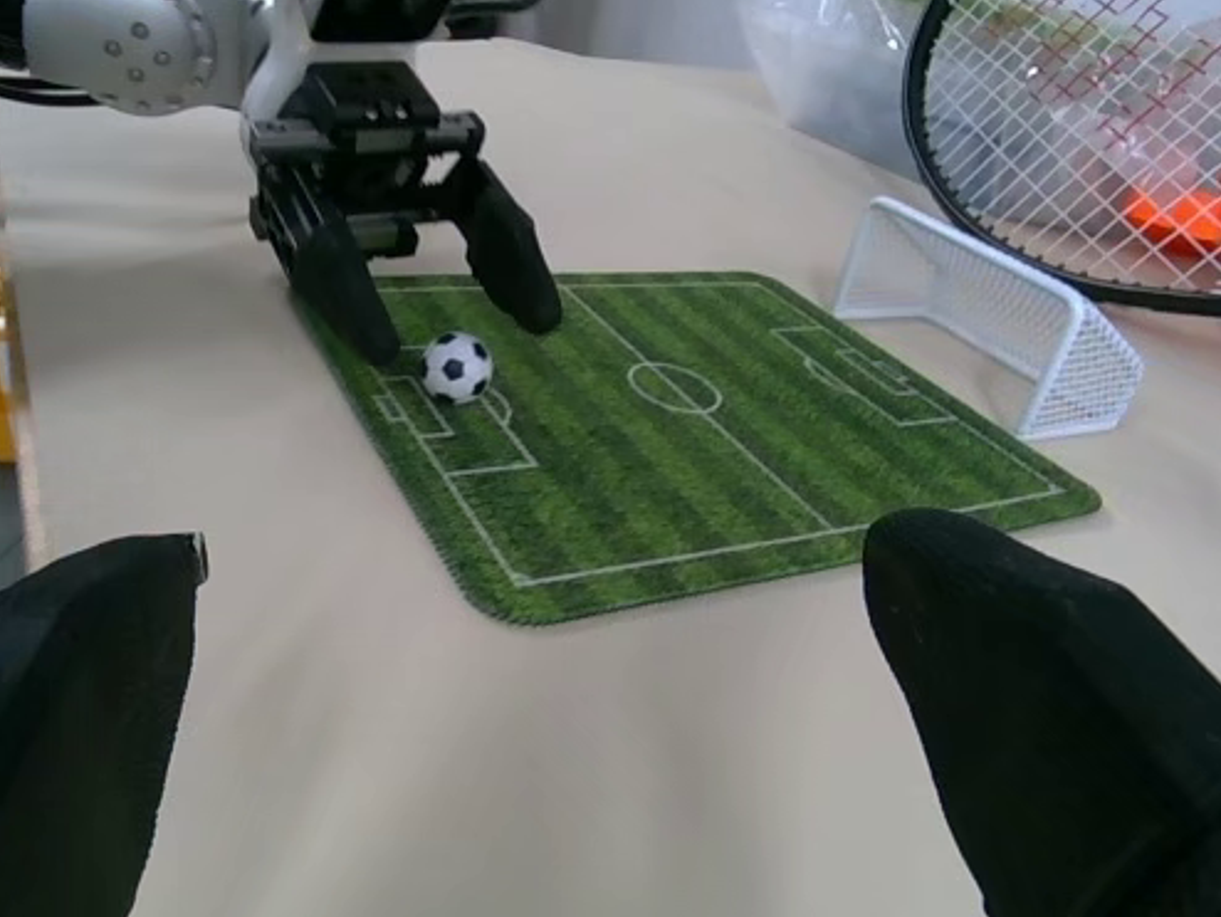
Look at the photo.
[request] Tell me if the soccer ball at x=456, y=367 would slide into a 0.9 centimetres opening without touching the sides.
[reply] no
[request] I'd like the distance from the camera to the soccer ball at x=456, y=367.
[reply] It's 31.3 centimetres away.
